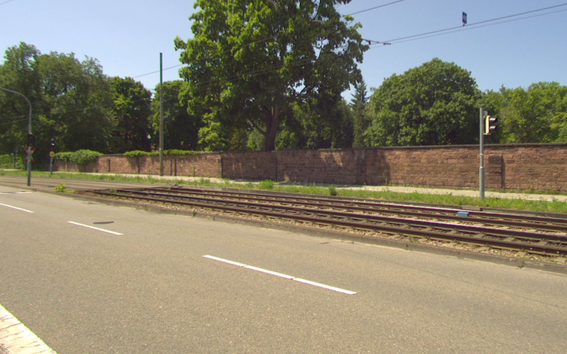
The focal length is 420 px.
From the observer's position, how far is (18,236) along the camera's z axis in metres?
9.57

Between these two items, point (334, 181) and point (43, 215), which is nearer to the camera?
point (43, 215)

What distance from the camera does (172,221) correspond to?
41.2 feet

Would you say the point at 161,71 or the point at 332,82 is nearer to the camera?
the point at 332,82

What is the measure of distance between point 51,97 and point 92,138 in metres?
8.09

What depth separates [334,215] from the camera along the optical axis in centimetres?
1257

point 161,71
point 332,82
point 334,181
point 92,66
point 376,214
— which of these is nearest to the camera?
point 376,214

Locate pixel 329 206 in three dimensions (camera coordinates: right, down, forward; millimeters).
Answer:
(1826, 1104, 16710)

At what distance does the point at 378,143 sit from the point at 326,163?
4332 cm

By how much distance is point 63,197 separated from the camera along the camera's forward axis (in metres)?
20.3

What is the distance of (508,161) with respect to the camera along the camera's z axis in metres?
18.0

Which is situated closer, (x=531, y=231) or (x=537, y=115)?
(x=531, y=231)

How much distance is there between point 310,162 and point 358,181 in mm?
3850

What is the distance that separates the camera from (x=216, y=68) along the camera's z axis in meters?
26.2

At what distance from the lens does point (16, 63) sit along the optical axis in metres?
61.8

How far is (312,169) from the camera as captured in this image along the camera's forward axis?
86.6 ft

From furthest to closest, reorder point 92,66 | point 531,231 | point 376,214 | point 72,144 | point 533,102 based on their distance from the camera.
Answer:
point 533,102
point 92,66
point 72,144
point 376,214
point 531,231

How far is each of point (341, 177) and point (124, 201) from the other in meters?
11.8

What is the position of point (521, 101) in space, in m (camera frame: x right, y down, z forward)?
(41.72, -12.80, 70.80)

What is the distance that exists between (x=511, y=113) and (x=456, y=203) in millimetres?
70269

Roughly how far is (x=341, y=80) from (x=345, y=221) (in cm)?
1410

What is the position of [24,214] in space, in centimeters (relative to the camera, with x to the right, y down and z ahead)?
(-806, 113, 1404)

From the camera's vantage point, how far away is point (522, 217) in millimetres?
12165
